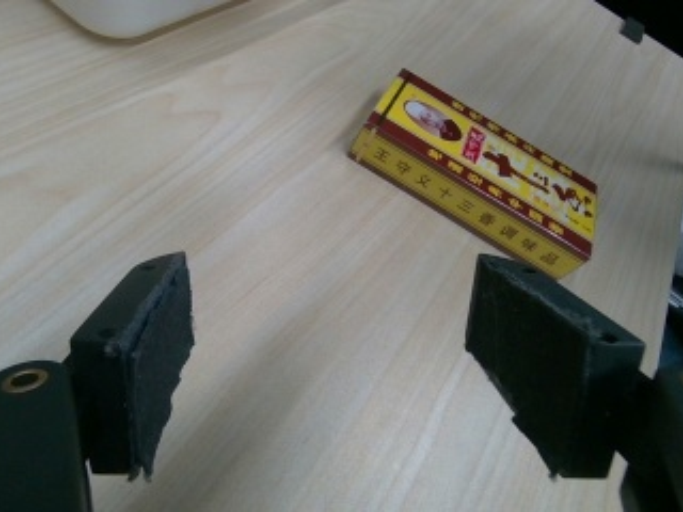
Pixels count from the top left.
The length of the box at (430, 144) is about 4.6 in.
